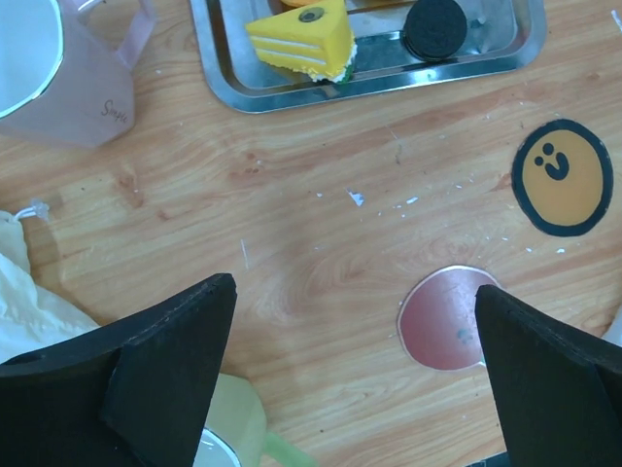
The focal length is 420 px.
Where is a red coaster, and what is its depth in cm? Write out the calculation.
Position in the image: (435, 320)
Endpoints: (434, 367), (456, 266)
Span in the image = √((456 - 434)² + (367 - 266)²) = 103 px
True span ≈ 8.1 cm
Distance from the camera = focal length × true span / span in the image = 420 × 8.1 / 103 = 33.0 cm
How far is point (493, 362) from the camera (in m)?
0.13
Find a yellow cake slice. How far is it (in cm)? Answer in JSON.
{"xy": [301, 38], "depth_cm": 27.0}
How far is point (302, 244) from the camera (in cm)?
31.7
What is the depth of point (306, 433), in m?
0.32
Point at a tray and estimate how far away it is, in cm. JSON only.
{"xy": [259, 88], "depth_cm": 31.2}
